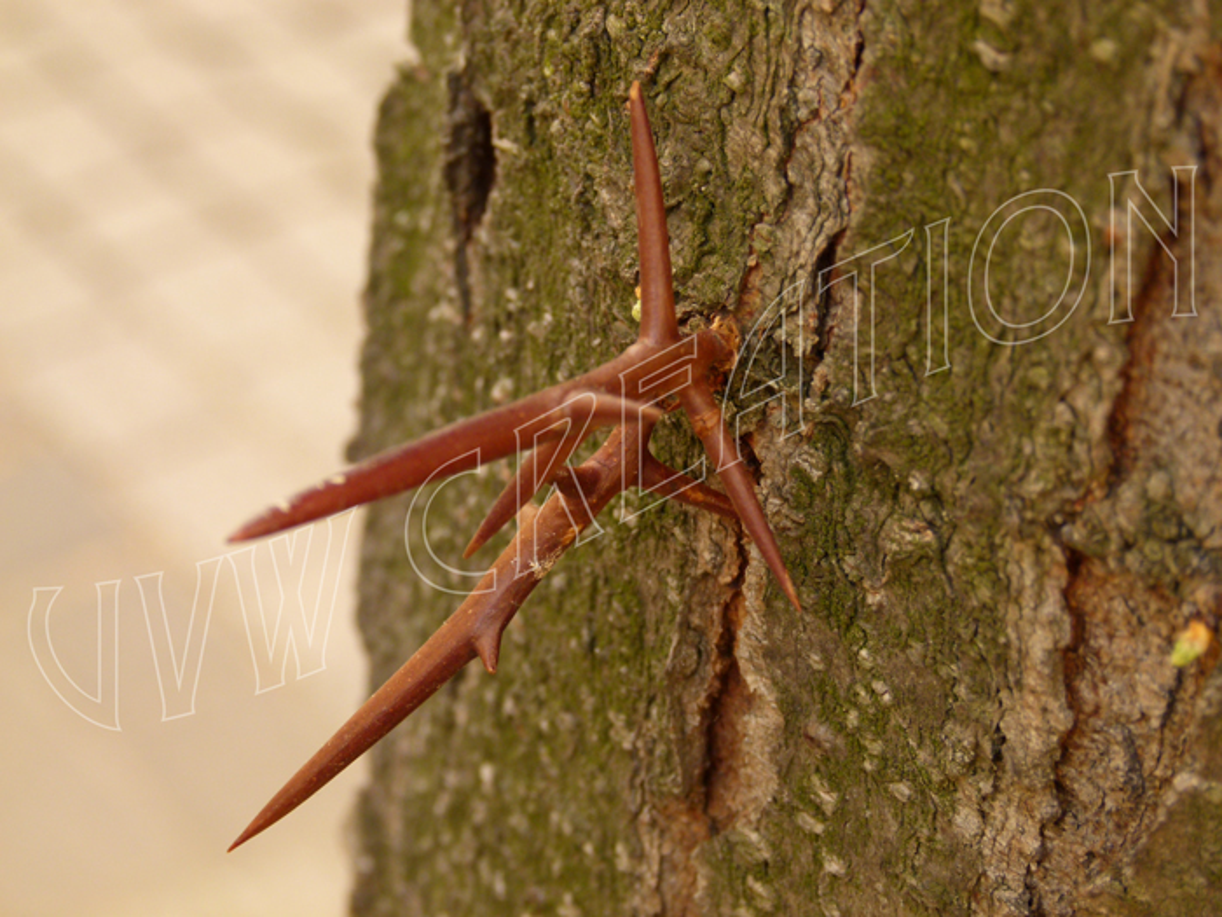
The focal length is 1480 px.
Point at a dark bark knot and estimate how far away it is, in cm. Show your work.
Location: (468, 175)
Edge pixels: (463, 75), (466, 318)
Apparent span = √((466 - 463)² + (318 - 75)²) = 243 px
Real span ≈ 4.2 cm
Distance = focal length × real span / apparent span = 1480 × 4.2 / 243 = 25.6 cm
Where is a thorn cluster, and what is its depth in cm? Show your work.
Location: (543, 467)
Edge pixels: (234, 844), (706, 330)
Apparent span = √((706 - 234)² + (844 - 330)²) = 698 px
Real span ≈ 8.6 cm
Distance = focal length × real span / apparent span = 1480 × 8.6 / 698 = 18.2 cm
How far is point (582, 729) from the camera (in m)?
0.260
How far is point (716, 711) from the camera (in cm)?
23.4
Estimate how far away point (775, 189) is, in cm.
19.8
